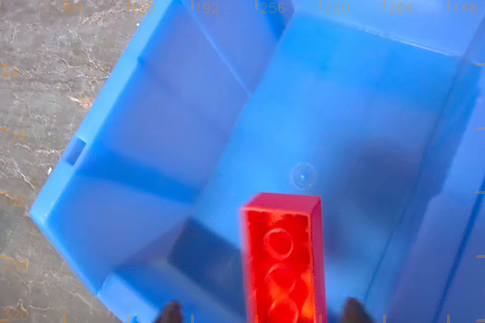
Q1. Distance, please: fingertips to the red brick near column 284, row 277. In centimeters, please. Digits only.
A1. 5.9

